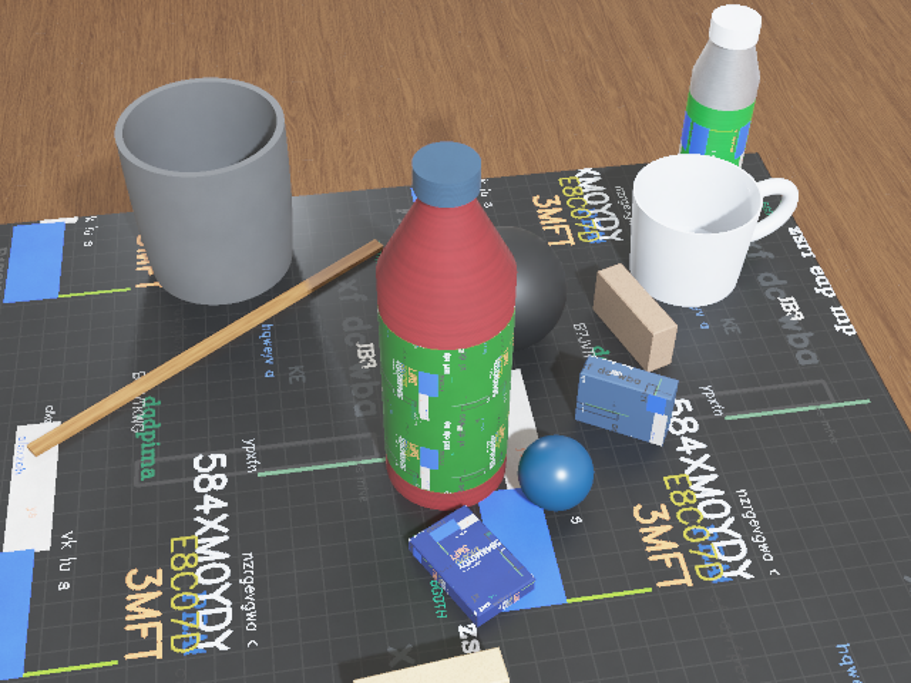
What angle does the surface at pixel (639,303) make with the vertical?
89°
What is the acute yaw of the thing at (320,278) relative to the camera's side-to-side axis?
43°
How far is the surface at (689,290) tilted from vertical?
5°
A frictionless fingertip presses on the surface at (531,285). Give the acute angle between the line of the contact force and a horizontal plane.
42°
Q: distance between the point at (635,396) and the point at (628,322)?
7.1 centimetres
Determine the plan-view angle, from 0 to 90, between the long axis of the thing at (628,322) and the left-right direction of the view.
63°
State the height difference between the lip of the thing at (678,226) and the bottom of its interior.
5.4 centimetres
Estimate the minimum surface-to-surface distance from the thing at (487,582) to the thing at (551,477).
2.7 centimetres
